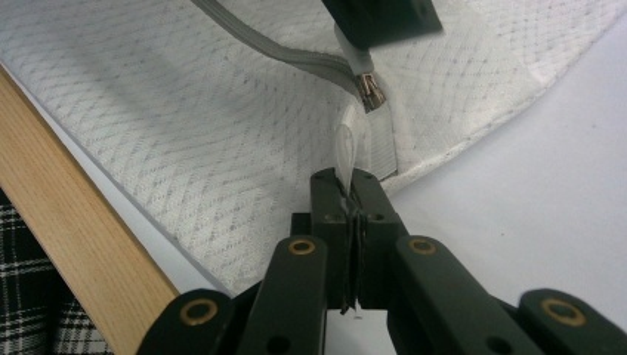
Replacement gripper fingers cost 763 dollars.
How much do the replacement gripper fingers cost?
They cost 763 dollars.
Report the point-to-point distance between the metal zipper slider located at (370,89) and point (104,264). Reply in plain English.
The actual distance between the metal zipper slider located at (370,89) and point (104,264) is close to 5.3 in.
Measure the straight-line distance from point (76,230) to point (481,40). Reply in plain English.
The distance of point (76,230) from point (481,40) is about 8.3 in.
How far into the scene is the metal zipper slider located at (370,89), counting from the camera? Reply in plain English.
The image puts the metal zipper slider located at (370,89) at a depth of 5.6 in.
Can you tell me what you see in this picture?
My black gripper is holding a pale strip next to a metal zipper slider on a white mesh item, which lies on a white surface with a wooden edge at the left.
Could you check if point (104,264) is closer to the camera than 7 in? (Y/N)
Y.
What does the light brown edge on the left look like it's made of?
It looks like it's made of wood.
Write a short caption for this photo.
Gripper working at a mesh pouch's zipper
